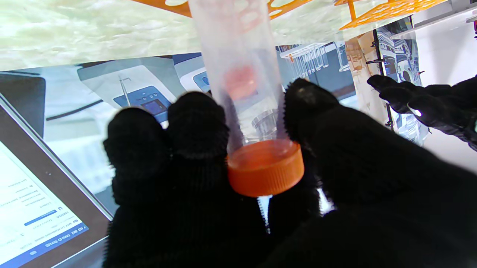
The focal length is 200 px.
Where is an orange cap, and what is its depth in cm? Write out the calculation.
Position in the image: (265, 169)
Edge pixels: (228, 174), (303, 162)
Apparent span = √((303 − 228)² + (174 − 162)²) = 76 px
Real span ≈ 3.6 cm
Distance = focal length × real span ÷ apparent span = 200 × 3.6 ÷ 76 = 9.5 cm
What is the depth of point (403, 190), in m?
0.052
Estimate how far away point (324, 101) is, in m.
0.081
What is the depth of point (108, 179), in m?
0.453
